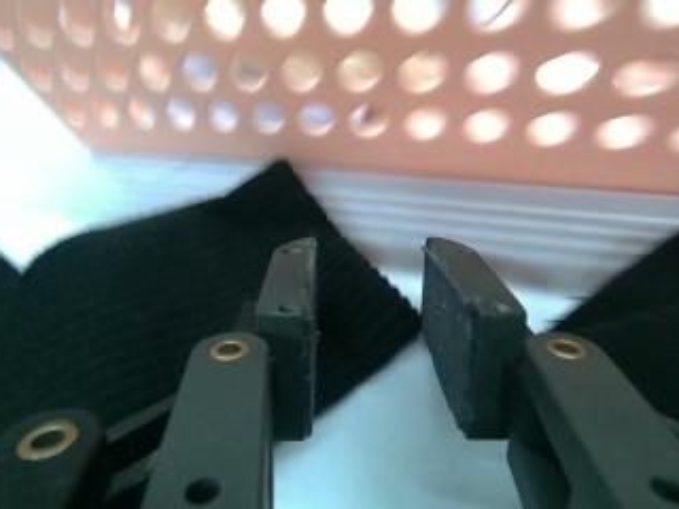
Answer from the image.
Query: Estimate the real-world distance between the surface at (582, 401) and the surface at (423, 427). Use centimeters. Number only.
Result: 4.6
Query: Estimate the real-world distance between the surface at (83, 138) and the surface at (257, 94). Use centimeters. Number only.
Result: 8.4
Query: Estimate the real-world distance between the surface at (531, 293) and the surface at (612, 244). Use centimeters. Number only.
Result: 2.4
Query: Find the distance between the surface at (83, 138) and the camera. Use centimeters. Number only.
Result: 16.7
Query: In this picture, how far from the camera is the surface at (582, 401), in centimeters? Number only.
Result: 5.9
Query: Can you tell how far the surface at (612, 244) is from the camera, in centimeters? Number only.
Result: 11.3
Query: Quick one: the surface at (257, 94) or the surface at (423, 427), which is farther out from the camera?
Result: surface at (257, 94)
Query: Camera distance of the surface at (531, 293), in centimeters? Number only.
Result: 11.1
